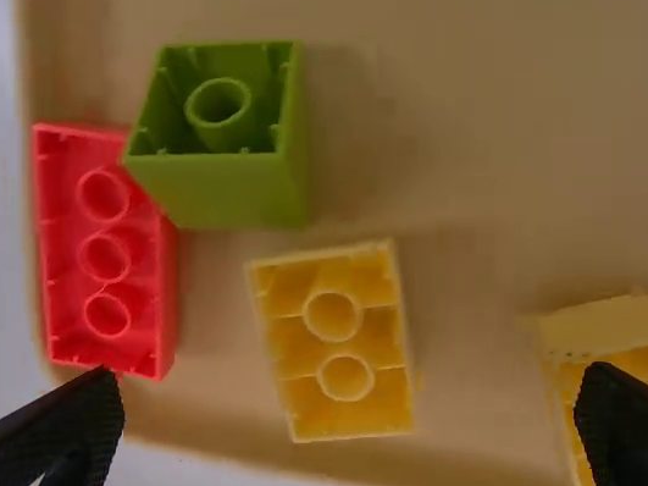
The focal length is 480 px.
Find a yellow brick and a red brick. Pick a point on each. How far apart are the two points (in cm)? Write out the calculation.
Yellow brick: pixel (332, 344), depth ≈ 11.3 cm
Red brick: pixel (103, 257), depth ≈ 12.6 cm
Difference in the image plane ≈ 6.5 cm
Depth difference = 12.6 − 11.3 = 1.3 cm
Distance = √(difference in the image plane² + depth difference²) = √(6.5² + 1.3²) = 6.6 cm
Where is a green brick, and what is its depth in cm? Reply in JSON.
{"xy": [222, 134], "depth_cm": 9.8}
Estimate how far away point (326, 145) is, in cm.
11.9
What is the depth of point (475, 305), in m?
0.127
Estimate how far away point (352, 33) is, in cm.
11.1
